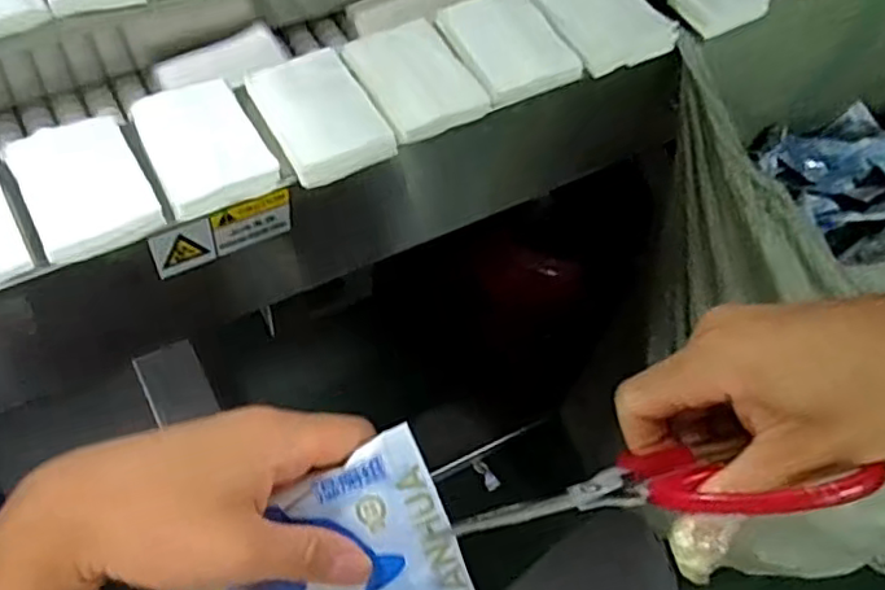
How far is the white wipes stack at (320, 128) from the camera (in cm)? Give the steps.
Opposite edges: (289, 59), (356, 173)
True size ≈ 9.4 cm
Size in the image = √((356 - 289)² + (173 - 59)²) = 132 px
Focal length ≈ 730 px
Distance = focal length × true size / size in the image = 730 × 9.4 / 132 = 52.0 cm
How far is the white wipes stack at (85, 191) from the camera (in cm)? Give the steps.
Opposite edges: (57, 126), (111, 249)
True size ≈ 9.0 cm
Size in the image = √((111 - 57)² + (249 - 126)²) = 134 px
Distance = focal length × true size / size in the image = 730 × 9.0 / 134 = 49.0 cm
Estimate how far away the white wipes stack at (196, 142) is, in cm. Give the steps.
Opposite edges: (180, 88), (233, 204)
True size ≈ 8.9 cm
Size in the image = √((233 - 180)² + (204 - 88)²) = 128 px
Distance = focal length × true size / size in the image = 730 × 8.9 / 128 = 50.8 cm
